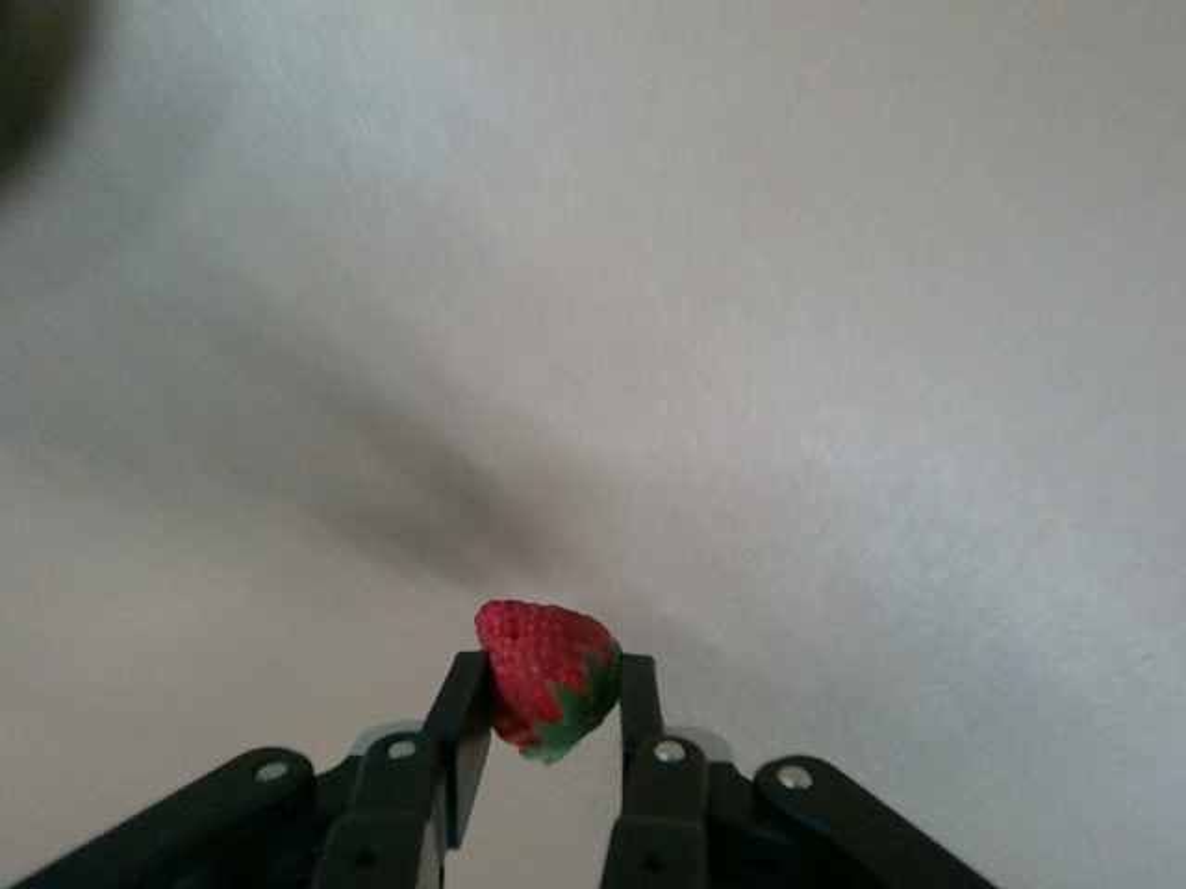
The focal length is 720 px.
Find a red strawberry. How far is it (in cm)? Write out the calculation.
Pixel: (545, 675)
Edges: (548, 606), (548, 763)
Apparent size = 763 - 606 = 157 px
Physical size: about 3.2 cm
Depth = focal length * physical size / apparent size = 720 * 3.2 / 157 = 14.7 cm
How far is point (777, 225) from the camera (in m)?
0.199
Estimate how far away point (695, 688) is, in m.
0.223
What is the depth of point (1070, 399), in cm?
20.7
